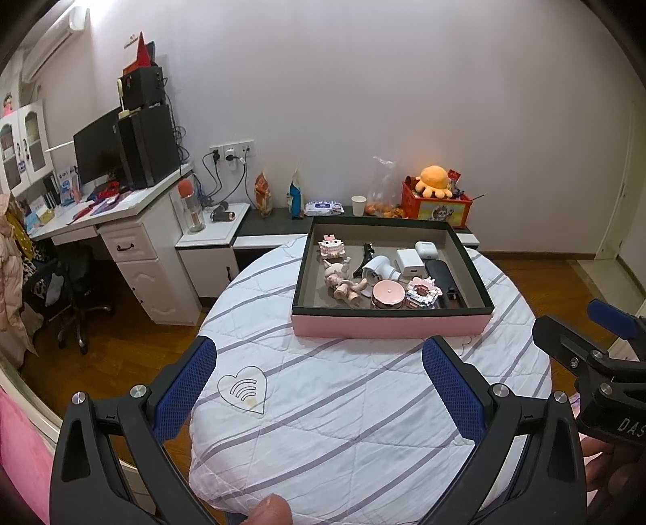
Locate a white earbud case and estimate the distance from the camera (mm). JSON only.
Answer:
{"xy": [427, 247], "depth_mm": 444}

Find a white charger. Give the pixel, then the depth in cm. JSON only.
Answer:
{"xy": [410, 263], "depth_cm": 40.8}

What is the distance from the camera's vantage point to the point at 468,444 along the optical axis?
189 mm

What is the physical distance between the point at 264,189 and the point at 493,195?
1.366 m

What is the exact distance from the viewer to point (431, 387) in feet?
0.856

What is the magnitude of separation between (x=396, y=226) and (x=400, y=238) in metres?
0.028

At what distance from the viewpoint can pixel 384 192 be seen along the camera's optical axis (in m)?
1.173

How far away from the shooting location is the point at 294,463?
0.654ft

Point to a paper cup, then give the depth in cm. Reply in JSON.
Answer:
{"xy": [358, 205], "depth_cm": 121.1}

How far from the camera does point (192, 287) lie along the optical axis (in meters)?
1.222

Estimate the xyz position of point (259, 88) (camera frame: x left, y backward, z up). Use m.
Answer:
(0.275, -0.947, 0.850)

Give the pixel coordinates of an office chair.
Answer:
(73, 291)

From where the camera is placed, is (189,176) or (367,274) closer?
(367,274)

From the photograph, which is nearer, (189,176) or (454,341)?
(454,341)

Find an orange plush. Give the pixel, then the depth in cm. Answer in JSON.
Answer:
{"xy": [435, 182], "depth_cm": 104.1}

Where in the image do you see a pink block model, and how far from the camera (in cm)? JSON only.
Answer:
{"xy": [422, 294], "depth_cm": 36.2}

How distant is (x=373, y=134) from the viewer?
1.086 metres

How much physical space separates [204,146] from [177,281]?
725 millimetres

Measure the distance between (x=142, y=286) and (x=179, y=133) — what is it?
2.746 feet

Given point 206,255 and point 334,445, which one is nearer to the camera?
point 334,445

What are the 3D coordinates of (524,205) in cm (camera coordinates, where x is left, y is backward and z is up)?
(-143.9, -124.8, 42.0)

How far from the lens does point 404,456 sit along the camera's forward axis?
19.6 cm

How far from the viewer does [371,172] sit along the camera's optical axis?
47.47 inches
